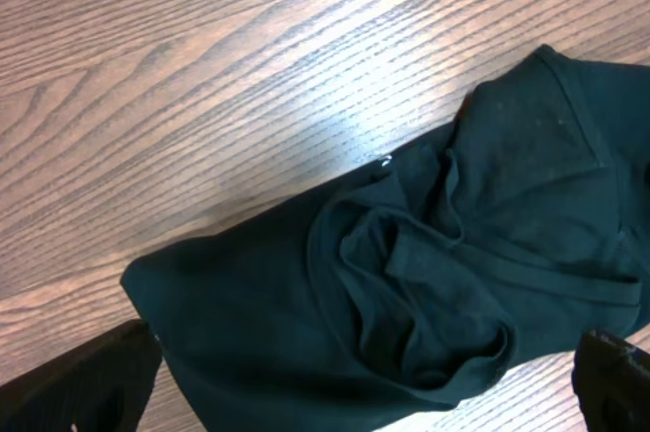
The separation between the fingertips and the black fabric at column 343, row 315 measures 17.5 centimeters.
